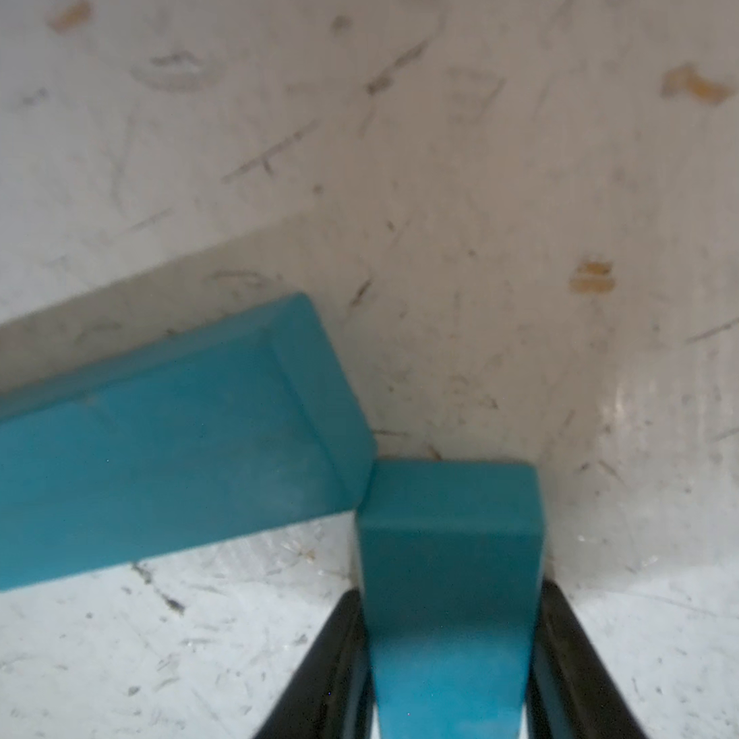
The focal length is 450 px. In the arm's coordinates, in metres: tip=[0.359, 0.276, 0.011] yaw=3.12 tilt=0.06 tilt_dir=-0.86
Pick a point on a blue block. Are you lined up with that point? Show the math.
Blue block: pixel (430, 691)
Spot straight below the gripper: (436, 621)
Offset right in the picture ≈ -0.001 m
Offset up in the picture ≈ -0.003 m
Picture right, in the arm's axes = (cos(yaw), sin(yaw)) = (cos(3.12), sin(3.12)) = (-1.000, 0.022)
Picture up, in the arm's axes = (-sin(yaw), cos(yaw)) = (-0.022, -1.000)
Move = offset right × picture right + offset up × picture up = -0.001 × (-1.000, 0.022) + (-0.003) × (-0.022, -1.000) = (0.001, 0.003) m
Goal = tip + move = (0.359, 0.276) + (0.001, 0.003) = (0.360, 0.279) m
Length of the move = √(0.001² + 0.003²) = 0.003 m
Lined up (within 0.02 m)? 0.003 < 0.02, so yes
